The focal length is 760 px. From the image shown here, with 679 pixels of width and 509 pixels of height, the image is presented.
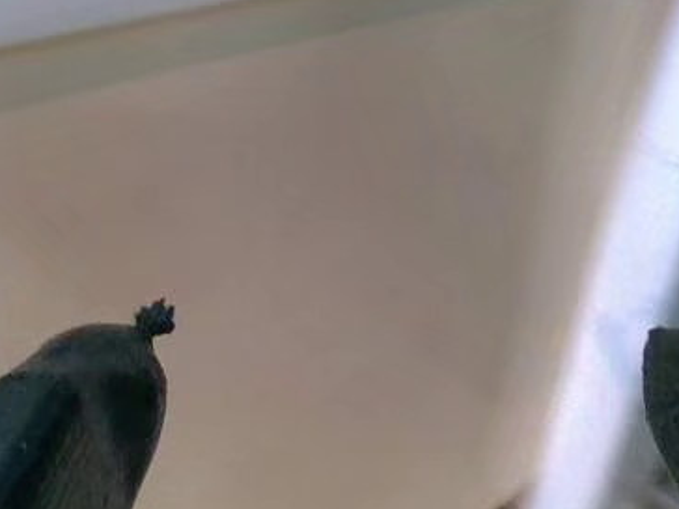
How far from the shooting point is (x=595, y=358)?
2.629ft

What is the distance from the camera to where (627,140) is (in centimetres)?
64.1

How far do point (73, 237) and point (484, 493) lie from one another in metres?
0.603

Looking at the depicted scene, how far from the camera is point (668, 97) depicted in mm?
629

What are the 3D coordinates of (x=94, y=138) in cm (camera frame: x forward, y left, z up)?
(33.6, 10.8, 5.0)

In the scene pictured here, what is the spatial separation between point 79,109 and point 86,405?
274 millimetres

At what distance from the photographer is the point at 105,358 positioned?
85mm

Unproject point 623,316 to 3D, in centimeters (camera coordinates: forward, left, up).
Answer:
(75.5, -28.4, -6.2)

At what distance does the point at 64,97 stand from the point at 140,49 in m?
0.039

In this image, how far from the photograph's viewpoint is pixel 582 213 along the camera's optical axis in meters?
0.655

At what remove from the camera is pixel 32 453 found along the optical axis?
6.5 centimetres

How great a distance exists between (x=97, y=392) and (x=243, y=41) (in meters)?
0.303

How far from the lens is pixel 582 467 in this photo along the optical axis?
2.863 feet

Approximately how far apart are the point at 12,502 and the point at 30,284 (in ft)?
1.023

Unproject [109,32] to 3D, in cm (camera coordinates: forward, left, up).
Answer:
(31.7, 9.5, 9.1)

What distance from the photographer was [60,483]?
0.068 meters

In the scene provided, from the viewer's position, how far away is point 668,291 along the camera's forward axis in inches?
27.68
